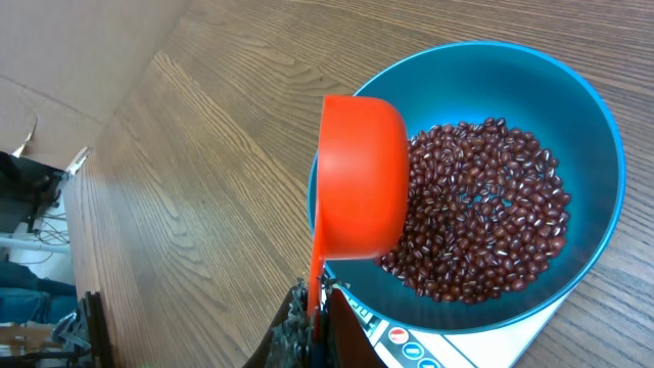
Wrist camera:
Depth reading at pixel (199,286)? Use meters. Digits only. -> 0.415
Which is closest to the camera between pixel (427,277) and pixel (188,244)? -> pixel (427,277)
Work out how far pixel (352,233) is from the camera's viewpoint. Use meters. Digits only. -> 0.105
Which one's further back, pixel (421,182) or pixel (263,181)? -> pixel (263,181)
Give the depth of pixel (288,302) relative to the camera. Use meters. Digits only. -> 0.081
Between pixel (421,182) and pixel (188,244), how far is it? Use meters. Digits only. -> 0.347
Pixel (199,286) from pixel (263,181), distance? Use meters. Digits only. -> 0.154
Can you estimate how far pixel (427,277) is from pixel (288,302)? Use meters. Digits only. -> 0.151
